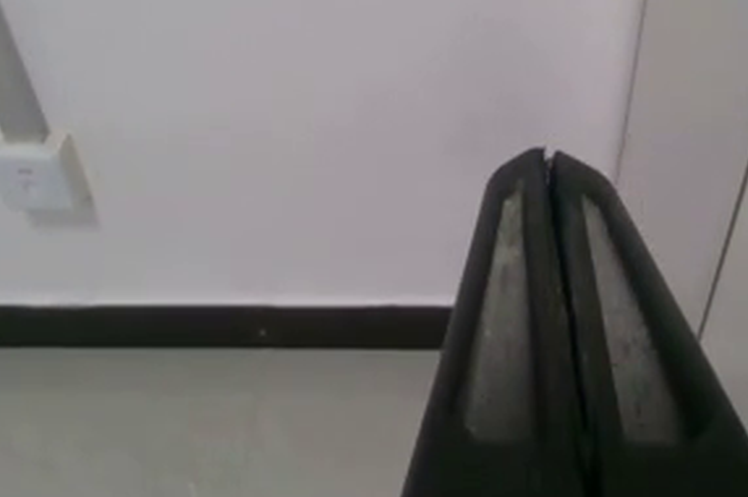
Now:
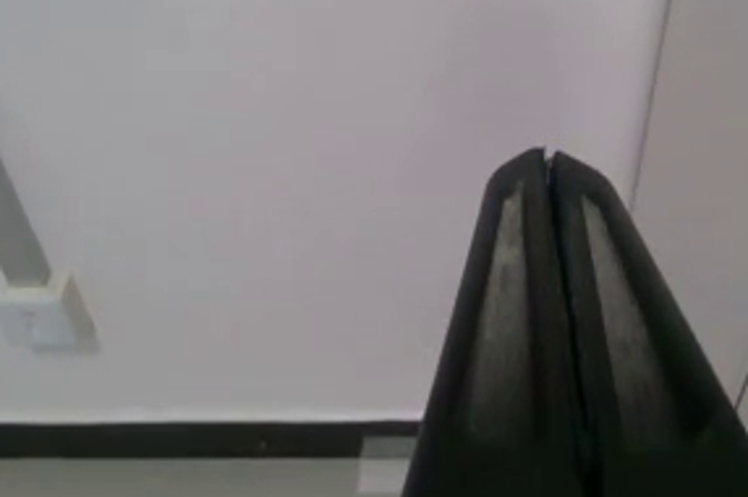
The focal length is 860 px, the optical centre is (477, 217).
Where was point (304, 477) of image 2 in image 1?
[304, 367]
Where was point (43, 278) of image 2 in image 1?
[40, 135]
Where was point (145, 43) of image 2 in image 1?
out of view
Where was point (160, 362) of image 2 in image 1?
[159, 237]
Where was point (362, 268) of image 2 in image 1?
[363, 127]
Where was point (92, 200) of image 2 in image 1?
[91, 45]
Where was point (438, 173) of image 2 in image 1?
[439, 16]
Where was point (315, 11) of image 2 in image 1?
out of view
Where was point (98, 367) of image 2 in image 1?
[95, 243]
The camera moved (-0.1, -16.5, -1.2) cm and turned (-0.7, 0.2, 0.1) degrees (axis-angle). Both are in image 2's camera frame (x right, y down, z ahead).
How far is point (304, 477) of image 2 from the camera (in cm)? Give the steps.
In image 1: (304, 367)
Lens distortion: small
Corrected for the turn = (304, 367) rotated by (0.7, -0.2, -0.1) degrees = (301, 357)
Shift in y = 357 - 477 = -120 px
Pixels from centre = 357 - 217 = 140 px
Depth = (focal length * move down - pixels from centre * move ahead) / shift = (860 * (-16.5) - 140 * (-1.2)) / (-120) = (-14190 - (-168)) / (-120) = -14022 / (-120) = 116.8 cm
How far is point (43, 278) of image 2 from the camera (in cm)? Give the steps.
In image 1: (40, 135)
Lens distortion: small
Corrected for the turn = (40, 135) rotated by (0.7, -0.2, -0.1) degrees = (36, 125)
Shift in y = 125 - 278 = -153 px
Pixels from centre = 125 - 217 = -92 px
Depth = (focal length * move down - pixels from centre * move ahead) / shift = (860 * (-16.5) - (-92) * (-1.2)) / (-153) = (-14190 - 110.4) / (-153) = -14300.4 / (-153) = 93.5 cm
